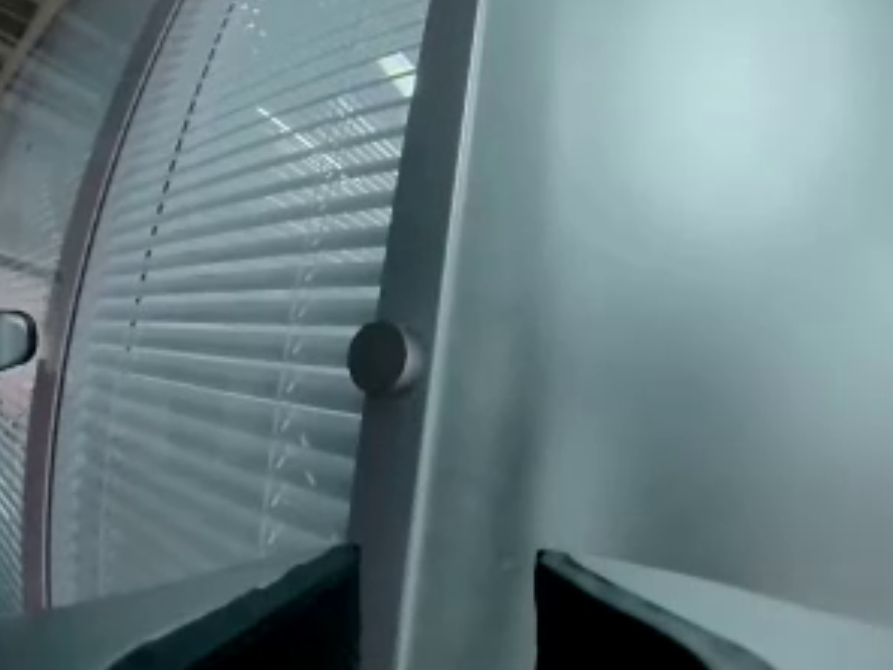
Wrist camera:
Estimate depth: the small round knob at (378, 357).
18.8 centimeters.
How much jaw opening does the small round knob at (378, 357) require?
3.3 centimeters.
